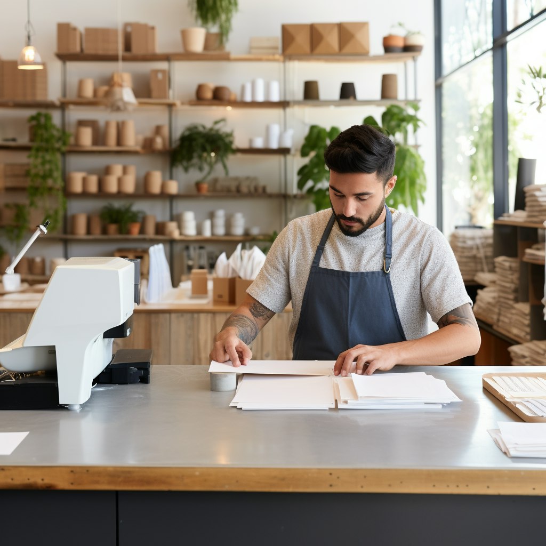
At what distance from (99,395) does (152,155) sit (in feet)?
16.6

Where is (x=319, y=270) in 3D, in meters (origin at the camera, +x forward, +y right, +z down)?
(2.35, 0.16, -0.01)

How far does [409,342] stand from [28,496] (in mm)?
1112

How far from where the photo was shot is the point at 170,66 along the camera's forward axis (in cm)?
648

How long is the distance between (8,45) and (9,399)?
564 centimetres

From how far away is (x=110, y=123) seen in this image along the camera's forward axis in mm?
6312

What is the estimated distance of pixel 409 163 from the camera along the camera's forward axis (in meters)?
5.89

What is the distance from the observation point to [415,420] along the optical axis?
5.22 feet

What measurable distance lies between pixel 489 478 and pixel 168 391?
87 centimetres

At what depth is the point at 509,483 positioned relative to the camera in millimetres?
1292

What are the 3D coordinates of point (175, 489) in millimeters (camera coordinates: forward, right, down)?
(1317, -183, 405)

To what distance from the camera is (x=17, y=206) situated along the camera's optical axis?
6.32 m

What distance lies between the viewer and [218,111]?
258 inches

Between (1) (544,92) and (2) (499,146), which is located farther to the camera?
(2) (499,146)

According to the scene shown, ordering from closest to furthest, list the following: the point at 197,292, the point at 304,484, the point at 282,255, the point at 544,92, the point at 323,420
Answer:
the point at 304,484
the point at 323,420
the point at 282,255
the point at 544,92
the point at 197,292

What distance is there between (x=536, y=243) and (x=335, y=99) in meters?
2.86

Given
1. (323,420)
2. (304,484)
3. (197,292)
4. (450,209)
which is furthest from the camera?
(450,209)

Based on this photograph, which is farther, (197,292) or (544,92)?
(197,292)

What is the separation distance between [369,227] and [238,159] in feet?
14.5

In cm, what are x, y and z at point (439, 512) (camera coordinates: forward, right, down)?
(135, 32, 46)

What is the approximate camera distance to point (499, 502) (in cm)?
134

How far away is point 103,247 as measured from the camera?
21.9ft

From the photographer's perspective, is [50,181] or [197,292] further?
[50,181]
